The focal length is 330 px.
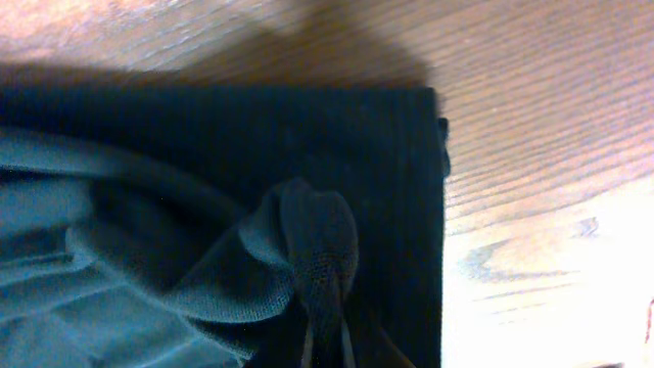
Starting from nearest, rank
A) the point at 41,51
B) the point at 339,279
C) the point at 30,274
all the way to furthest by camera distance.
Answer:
the point at 339,279 → the point at 41,51 → the point at 30,274

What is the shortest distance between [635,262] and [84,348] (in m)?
0.38

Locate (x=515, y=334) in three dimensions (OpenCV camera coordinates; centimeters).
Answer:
(15.7, 12.5, 27.0)

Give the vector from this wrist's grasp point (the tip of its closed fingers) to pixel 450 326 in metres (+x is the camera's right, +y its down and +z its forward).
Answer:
(0.099, 0.078, 0.163)

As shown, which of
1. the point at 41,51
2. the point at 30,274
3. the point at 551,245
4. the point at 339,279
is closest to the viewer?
the point at 339,279

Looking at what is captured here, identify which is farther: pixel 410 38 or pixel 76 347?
pixel 76 347

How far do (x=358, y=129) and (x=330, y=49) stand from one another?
1.50 inches

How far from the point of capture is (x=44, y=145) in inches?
5.77

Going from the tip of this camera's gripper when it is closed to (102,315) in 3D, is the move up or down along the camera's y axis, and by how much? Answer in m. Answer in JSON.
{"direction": "down", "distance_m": 0.047}

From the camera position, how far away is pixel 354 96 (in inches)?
6.07

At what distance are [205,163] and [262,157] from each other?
0.091 feet

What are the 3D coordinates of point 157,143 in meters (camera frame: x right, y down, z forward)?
(-0.080, -0.019, 0.159)

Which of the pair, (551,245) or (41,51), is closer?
(41,51)

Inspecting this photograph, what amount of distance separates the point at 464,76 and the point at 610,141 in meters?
0.10

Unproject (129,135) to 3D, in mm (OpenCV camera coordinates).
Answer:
(-92, -22, 156)

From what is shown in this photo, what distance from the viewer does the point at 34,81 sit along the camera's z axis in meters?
0.14

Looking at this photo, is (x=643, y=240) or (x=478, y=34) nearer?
(x=478, y=34)

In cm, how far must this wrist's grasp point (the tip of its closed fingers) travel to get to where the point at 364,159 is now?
8.5

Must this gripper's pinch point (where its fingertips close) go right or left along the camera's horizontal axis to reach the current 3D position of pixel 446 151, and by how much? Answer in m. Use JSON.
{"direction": "right", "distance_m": 0.063}

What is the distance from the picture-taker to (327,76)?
15.1 centimetres

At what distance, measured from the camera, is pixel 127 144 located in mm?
158

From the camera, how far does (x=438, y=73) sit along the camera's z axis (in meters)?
0.15

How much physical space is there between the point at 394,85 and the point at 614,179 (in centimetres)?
14.9

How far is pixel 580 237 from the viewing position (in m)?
0.22

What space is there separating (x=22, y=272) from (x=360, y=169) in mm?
193

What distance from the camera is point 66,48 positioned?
13.8 cm

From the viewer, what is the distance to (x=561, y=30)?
14.7 cm
